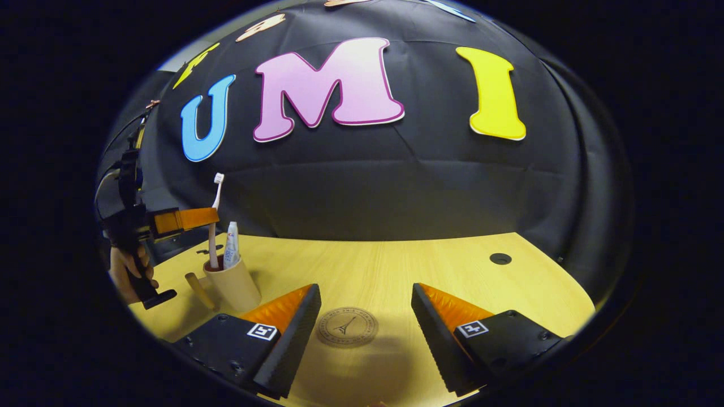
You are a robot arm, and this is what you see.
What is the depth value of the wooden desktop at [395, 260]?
Approximately 375 mm
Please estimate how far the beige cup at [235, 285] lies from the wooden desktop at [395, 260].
Approximately 317 mm
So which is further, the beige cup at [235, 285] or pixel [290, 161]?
Pixel [290, 161]
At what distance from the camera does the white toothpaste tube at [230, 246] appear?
Approximately 223 mm
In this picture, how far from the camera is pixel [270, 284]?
Approximately 308 mm
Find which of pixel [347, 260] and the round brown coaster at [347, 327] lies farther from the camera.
Pixel [347, 260]
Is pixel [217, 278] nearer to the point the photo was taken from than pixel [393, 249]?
Yes
